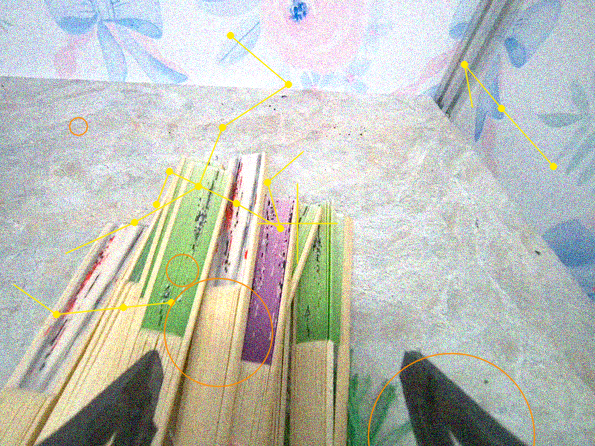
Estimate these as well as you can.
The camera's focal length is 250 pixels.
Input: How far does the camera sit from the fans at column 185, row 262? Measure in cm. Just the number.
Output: 14.8
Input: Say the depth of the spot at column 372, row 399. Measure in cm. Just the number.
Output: 15.6
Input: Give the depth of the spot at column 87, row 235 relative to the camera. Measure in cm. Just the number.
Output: 20.4
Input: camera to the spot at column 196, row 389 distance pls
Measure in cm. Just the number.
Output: 11.8
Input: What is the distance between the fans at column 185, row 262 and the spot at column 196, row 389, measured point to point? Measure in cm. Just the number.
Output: 6.3
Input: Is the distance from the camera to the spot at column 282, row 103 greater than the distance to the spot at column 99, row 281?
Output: Yes.
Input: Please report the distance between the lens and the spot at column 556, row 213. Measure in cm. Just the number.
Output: 25.0
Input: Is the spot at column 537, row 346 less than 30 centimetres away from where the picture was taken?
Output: Yes.
